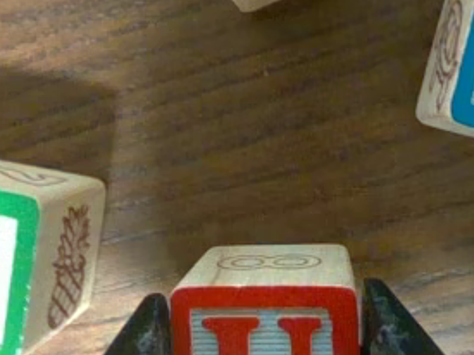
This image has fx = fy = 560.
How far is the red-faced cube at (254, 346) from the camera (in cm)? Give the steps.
Real size ~ 2.8 cm
Edges: (175, 347), (358, 345)
Size in the image = sqrt((358 - 175)**2 + (347 - 345)**2) = 183 px
Distance = focal length * real size / size in the image = 560 * 2.8 / 183 = 8.6 cm
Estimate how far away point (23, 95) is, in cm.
12.6
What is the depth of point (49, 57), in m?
0.125
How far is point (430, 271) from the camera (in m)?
0.115
